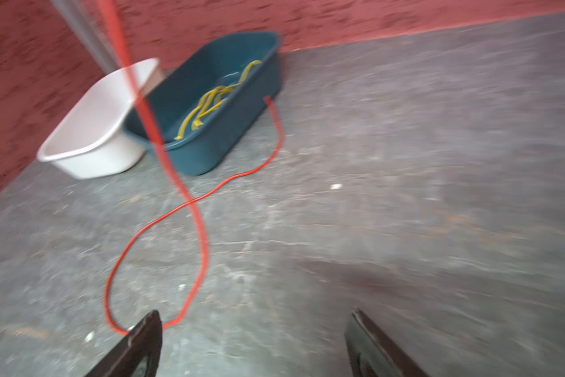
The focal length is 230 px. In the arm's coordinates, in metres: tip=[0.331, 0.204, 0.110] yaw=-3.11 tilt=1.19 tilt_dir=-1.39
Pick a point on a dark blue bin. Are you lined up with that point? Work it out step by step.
Dark blue bin: pixel (215, 66)
Where the gripper would land if lowered vertically: (292, 355)
Error right in the image ~ -0.081 m
Error up in the image ~ 0.413 m
Image right, in the arm's axes = (cos(yaw), sin(yaw)) = (cos(-3.11), sin(-3.11)) = (-1.000, -0.032)
Image up, in the arm's axes = (-sin(yaw), cos(yaw)) = (0.032, -1.000)
Move = error right * image right + error up * image up = -0.081 * (-1.000, -0.032) + 0.413 * (0.032, -1.000) = (0.094, -0.410) m
Target = tip + move = (0.331, 0.204) + (0.094, -0.410) = (0.425, -0.206) m
Distance to move = sqrt(0.094**2 + (-0.410)**2) = 0.421 m
Lined up (within 0.02 m)? 0.421 >= 0.02, so no
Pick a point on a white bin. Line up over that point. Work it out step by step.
White bin: pixel (88, 148)
Where the gripper would land if lowered vertically: (292, 355)
Error right in the image ~ -0.243 m
Error up in the image ~ 0.227 m
Image right, in the arm's axes = (cos(yaw), sin(yaw)) = (cos(-3.11), sin(-3.11)) = (-1.000, -0.032)
Image up, in the arm's axes = (-sin(yaw), cos(yaw)) = (0.032, -1.000)
Move = error right * image right + error up * image up = -0.243 * (-1.000, -0.032) + 0.227 * (0.032, -1.000) = (0.250, -0.219) m
Target = tip + move = (0.331, 0.204) + (0.250, -0.219) = (0.581, -0.015) m
Distance to move = sqrt(0.250**2 + (-0.219)**2) = 0.332 m
Lined up to begin with (within 0.02 m)? 0.332 >= 0.02, so no
